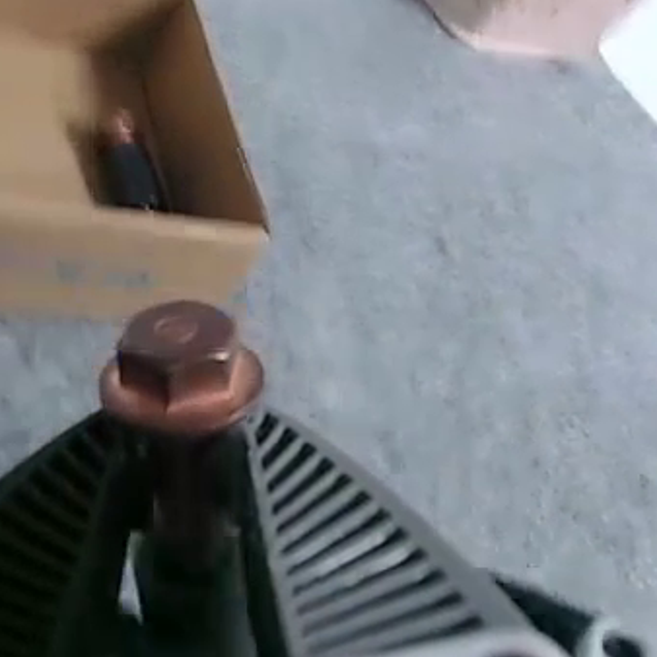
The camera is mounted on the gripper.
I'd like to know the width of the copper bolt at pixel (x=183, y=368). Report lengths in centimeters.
2.0 centimetres
